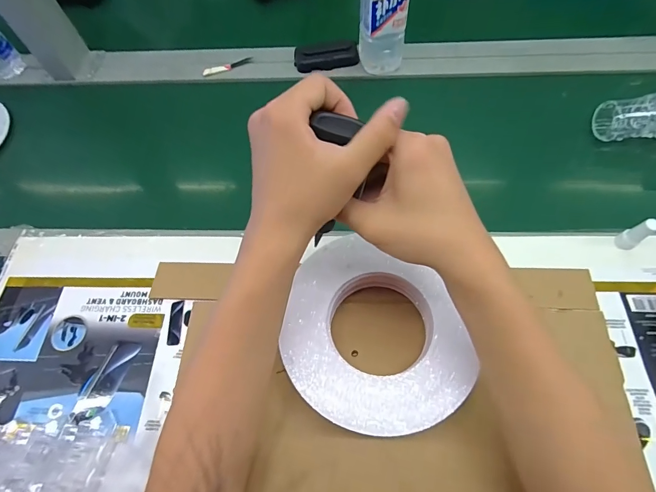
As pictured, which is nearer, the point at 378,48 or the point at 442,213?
the point at 442,213

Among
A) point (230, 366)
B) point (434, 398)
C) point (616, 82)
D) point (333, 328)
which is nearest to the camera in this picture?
point (230, 366)

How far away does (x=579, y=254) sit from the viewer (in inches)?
17.38

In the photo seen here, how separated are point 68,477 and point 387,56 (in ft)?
2.156

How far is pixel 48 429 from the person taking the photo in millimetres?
363

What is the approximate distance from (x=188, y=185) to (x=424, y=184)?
1034 millimetres

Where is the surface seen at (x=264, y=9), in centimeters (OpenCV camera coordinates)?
(-13.5, -50.1, 77.8)

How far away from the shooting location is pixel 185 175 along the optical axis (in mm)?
1114

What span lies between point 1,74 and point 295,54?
0.549 metres

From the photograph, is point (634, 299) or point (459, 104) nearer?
point (634, 299)

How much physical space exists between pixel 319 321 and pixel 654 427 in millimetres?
340

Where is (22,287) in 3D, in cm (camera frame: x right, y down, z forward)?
(-38.8, 5.3, 46.7)

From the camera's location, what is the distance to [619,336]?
1.297 ft

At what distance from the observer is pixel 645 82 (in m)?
0.562

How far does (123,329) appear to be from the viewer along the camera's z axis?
431 millimetres

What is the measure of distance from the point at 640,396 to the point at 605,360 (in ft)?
0.137

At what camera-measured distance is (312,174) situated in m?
0.247

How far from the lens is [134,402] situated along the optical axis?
0.395 m

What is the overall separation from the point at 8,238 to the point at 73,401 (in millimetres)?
254

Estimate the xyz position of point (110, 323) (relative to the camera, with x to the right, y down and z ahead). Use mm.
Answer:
(-258, 92, 435)

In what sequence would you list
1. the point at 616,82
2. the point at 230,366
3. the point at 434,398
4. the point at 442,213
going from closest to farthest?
the point at 442,213
the point at 230,366
the point at 434,398
the point at 616,82

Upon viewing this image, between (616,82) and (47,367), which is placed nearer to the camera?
(47,367)

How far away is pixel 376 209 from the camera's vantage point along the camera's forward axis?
0.263m
